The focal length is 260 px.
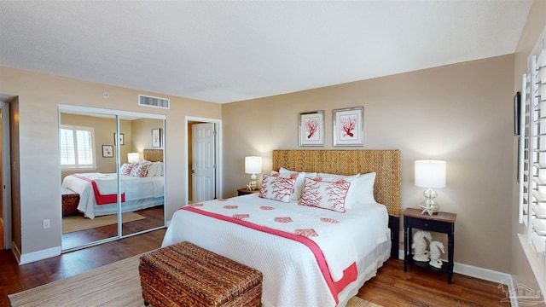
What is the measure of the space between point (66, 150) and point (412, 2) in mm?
4304

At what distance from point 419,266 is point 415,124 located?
1674mm

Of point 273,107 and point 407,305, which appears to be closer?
point 407,305

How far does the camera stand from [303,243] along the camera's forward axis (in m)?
1.95

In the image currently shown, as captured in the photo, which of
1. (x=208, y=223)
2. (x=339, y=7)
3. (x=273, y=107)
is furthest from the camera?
(x=273, y=107)

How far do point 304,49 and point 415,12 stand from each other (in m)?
0.97

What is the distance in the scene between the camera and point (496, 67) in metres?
2.69

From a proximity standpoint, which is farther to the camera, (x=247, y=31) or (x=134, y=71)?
(x=134, y=71)

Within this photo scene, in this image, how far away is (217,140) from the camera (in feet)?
17.9

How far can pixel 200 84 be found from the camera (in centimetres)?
383

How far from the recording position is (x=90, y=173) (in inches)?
150

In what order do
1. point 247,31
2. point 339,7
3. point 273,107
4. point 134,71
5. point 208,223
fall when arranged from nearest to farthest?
point 339,7, point 247,31, point 208,223, point 134,71, point 273,107

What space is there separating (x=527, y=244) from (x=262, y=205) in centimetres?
234

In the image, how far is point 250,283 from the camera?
1878 mm

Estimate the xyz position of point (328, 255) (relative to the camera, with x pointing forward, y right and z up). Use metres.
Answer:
(2.00, 0.44, -0.80)

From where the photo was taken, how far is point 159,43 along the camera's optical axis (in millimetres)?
2352

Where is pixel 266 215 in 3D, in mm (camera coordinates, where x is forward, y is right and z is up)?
(2699, -67, -651)

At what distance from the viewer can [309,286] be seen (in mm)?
1807

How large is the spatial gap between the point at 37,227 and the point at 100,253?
0.81m

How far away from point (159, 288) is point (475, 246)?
10.6 feet

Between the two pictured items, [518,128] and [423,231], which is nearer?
[518,128]

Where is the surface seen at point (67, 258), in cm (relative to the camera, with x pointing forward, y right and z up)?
(330, -264, -135)

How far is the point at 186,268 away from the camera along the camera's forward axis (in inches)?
79.7
